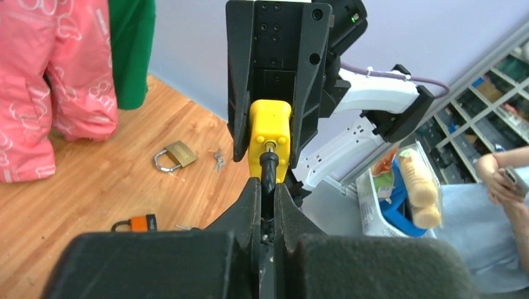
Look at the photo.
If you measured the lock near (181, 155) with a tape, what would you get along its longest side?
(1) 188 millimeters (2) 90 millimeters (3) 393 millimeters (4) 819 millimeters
2

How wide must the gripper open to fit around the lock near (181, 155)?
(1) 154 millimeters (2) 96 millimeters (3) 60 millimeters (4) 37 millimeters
3

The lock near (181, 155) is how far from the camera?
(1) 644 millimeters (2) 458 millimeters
1

